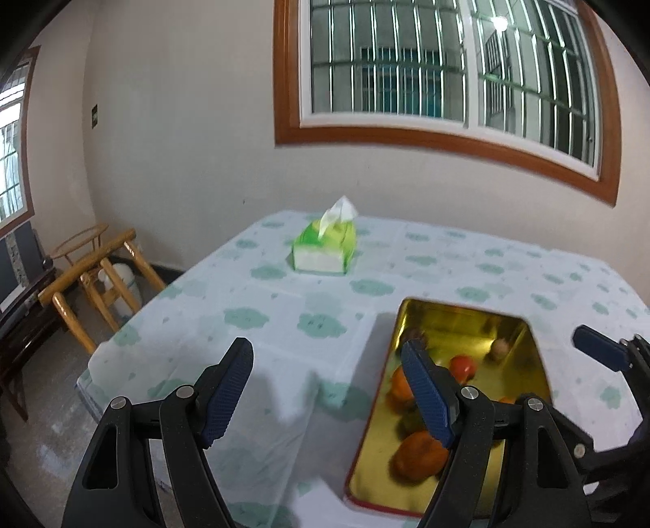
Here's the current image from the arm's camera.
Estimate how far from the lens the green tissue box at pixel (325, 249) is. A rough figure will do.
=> 42 centimeters
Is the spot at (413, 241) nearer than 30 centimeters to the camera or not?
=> no
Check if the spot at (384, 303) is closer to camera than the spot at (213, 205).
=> yes
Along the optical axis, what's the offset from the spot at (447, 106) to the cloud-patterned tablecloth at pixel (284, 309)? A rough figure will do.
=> -42 centimeters
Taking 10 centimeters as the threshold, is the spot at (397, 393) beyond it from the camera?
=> yes
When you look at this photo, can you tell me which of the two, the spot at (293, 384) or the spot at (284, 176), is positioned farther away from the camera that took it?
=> the spot at (284, 176)
